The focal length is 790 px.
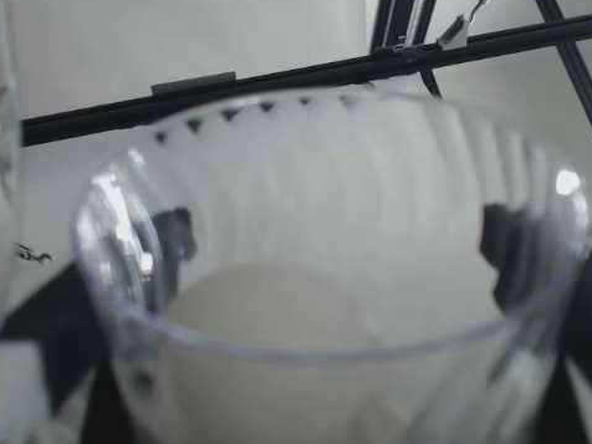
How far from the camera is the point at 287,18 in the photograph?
85.9cm

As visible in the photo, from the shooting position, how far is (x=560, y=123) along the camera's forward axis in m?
3.878

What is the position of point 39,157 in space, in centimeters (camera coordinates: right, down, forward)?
(-26.9, -6.8, 84.2)

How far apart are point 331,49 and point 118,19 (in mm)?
230

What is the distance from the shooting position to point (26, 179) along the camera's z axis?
0.825 meters

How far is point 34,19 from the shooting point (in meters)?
0.813

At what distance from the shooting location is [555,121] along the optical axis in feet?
12.721

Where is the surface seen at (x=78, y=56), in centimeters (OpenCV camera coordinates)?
(-22.6, -17.3, 83.8)

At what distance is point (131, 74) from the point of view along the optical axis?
85.8 cm

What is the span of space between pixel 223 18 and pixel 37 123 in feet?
0.741

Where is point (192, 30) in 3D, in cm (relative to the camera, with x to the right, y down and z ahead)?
(-11.0, -20.3, 84.8)

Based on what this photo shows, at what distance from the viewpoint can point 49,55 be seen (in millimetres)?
832

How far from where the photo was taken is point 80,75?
848 millimetres

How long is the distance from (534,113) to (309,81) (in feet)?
10.716

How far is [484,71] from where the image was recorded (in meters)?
3.822
